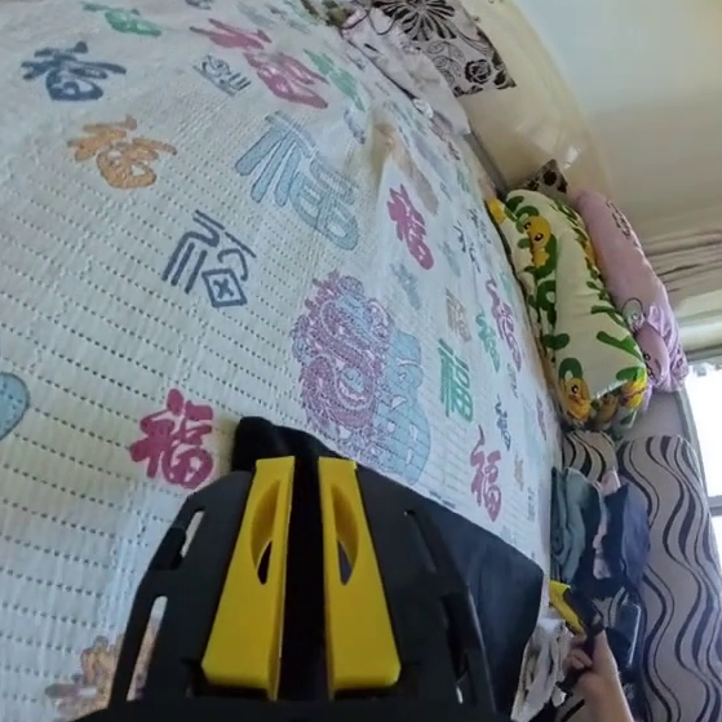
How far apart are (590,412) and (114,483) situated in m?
1.655

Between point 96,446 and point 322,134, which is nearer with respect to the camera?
point 96,446

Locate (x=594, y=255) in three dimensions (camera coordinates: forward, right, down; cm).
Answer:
(141.2, 100.8, -50.2)

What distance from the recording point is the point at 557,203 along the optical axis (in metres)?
1.512

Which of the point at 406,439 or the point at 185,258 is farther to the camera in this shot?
the point at 406,439

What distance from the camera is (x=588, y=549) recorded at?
83.3 cm

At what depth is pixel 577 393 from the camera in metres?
1.218

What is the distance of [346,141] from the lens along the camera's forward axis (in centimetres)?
50.5

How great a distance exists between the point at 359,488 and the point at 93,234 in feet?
0.678

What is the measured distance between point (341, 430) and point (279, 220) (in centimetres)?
19.1

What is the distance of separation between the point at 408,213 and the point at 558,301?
3.234 ft

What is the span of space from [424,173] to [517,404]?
0.539 metres

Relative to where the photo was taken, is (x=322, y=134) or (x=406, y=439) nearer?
(x=406, y=439)

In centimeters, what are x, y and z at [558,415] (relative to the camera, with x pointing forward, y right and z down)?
(139.5, 82.4, 18.4)

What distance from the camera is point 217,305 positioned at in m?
0.229

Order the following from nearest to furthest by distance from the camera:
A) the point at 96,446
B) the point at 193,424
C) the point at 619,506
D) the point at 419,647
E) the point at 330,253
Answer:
1. the point at 419,647
2. the point at 96,446
3. the point at 193,424
4. the point at 330,253
5. the point at 619,506

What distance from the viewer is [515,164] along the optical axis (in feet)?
6.039

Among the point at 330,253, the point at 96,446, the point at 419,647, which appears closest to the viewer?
the point at 419,647

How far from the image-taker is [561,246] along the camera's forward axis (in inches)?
51.80

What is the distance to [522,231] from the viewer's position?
4.399 feet

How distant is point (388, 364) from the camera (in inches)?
14.72

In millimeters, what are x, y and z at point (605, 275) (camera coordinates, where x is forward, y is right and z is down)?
(1333, 998, -396)

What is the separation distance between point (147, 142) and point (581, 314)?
4.514 feet
